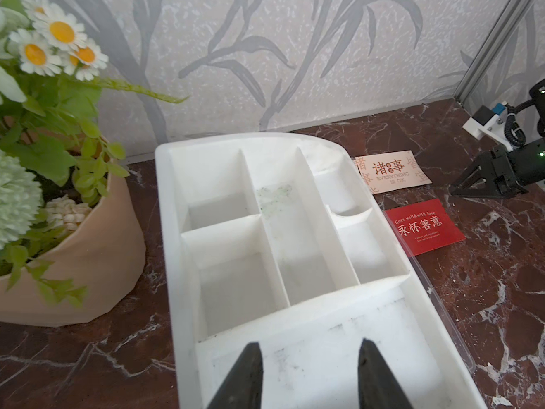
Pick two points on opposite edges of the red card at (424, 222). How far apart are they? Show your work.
True span ~ 9.1 cm
Endpoints: (418, 203), (433, 249)
Span in the image = sqrt((433 - 418)**2 + (249 - 203)**2) = 48 px
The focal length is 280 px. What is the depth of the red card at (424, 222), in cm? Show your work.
Depth = focal length * true span / span in the image = 280 * 9.1 / 48 = 53.1 cm
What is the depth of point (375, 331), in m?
0.21
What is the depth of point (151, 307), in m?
0.39
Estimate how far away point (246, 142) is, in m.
0.22
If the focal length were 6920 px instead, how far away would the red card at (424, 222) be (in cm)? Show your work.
Depth = focal length * true span / span in the image = 6920 * 9.1 / 48 = 1311.9 cm
